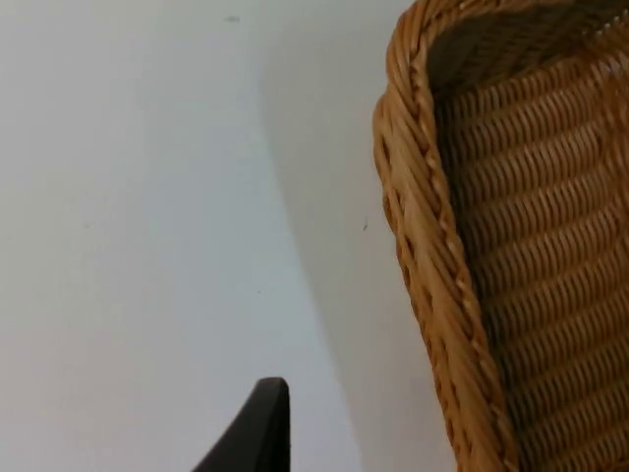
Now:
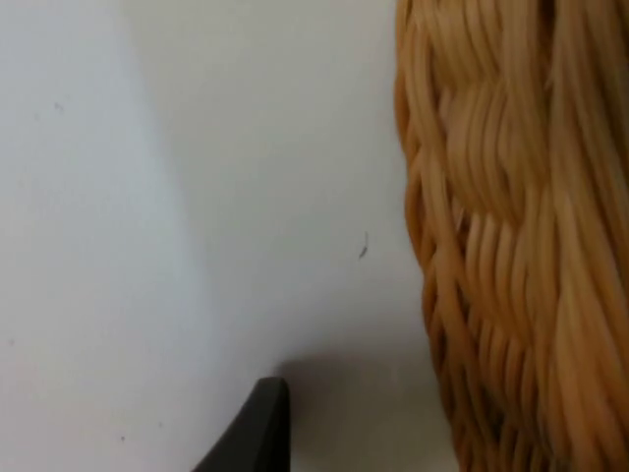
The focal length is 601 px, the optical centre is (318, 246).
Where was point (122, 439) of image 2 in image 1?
[257, 290]
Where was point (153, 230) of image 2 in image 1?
[272, 201]
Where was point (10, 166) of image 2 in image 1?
[222, 171]
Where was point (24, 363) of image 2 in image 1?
[222, 249]
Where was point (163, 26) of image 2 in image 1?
[278, 120]
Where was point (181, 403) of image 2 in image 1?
[282, 280]
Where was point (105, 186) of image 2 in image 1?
[254, 181]
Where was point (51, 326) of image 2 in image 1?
[232, 236]
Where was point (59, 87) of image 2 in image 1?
[240, 143]
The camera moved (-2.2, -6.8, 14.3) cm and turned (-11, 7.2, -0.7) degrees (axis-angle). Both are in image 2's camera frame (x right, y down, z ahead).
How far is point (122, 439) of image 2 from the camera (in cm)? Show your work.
Same point in image 1: (257, 290)
Lens distortion: small
With the camera's turn undone = (257, 290) rotated by (11, -7.2, 0.7) degrees = (179, 173)
Disparity in y = 173 - 439 = -266 px
Pixels from centre = 173 - 246 = -73 px
Depth = (focal length * move down - pixels from centre * move ahead) / disparity = (601 * (-6.8) - (-73) * 14.3) / (-266) = (-4086.8 - (-1043.9)) / (-266) = -3042.9 / (-266) = 11.4 cm
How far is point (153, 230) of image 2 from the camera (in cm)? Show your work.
Same point in image 1: (272, 201)
Lens distortion: small
With the camera's turn undone = (272, 201) rotated by (11, -7.2, 0.7) degrees = (193, 79)
Disparity in y = 79 - 230 = -151 px
Pixels from centre = 79 - 246 = -167 px
Depth = (focal length * move down - pixels from centre * move ahead) / disparity = (601 * (-6.8) - (-167) * 14.3) / (-151) = (-4086.8 - (-2388.1)) / (-151) = -1698.7 / (-151) = 11.2 cm
